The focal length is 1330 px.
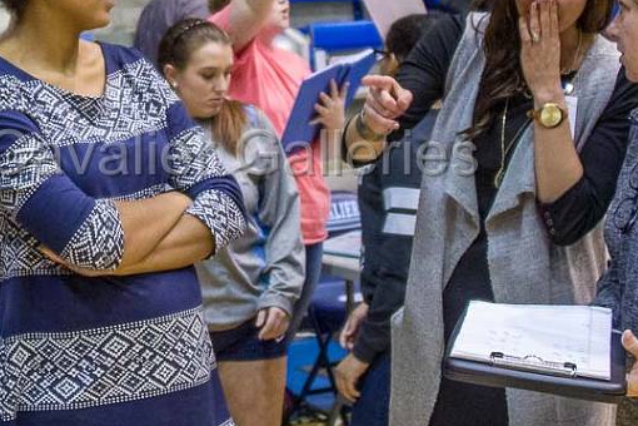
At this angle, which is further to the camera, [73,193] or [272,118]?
[272,118]

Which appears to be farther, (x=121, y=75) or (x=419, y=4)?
(x=419, y=4)

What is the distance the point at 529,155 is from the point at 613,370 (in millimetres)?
517

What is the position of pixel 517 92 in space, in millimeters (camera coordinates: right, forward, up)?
(339, 2301, 207)

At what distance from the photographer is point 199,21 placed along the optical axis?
327 cm

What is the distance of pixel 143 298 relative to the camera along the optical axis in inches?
74.0

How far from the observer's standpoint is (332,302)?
16.6 feet

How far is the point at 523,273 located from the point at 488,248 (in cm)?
8

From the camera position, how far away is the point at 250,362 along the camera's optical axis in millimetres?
3196

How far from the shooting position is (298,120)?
327cm

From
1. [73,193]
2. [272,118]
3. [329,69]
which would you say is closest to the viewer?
[73,193]

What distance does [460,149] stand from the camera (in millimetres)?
2340

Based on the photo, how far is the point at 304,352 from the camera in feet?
19.3

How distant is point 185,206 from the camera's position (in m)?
1.94

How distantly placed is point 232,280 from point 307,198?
683 millimetres

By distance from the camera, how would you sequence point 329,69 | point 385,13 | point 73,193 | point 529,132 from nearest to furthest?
1. point 73,193
2. point 529,132
3. point 329,69
4. point 385,13

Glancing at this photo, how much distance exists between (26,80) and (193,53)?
1.32 meters

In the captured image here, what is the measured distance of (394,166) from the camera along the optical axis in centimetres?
322

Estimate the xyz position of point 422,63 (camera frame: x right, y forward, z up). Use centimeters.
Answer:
(19, 250, 28)

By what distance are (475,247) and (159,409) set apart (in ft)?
2.33

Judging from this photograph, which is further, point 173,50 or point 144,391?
point 173,50

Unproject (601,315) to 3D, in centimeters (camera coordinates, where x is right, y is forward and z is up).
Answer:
(41, 198, -15)

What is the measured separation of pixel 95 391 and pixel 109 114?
0.40 metres
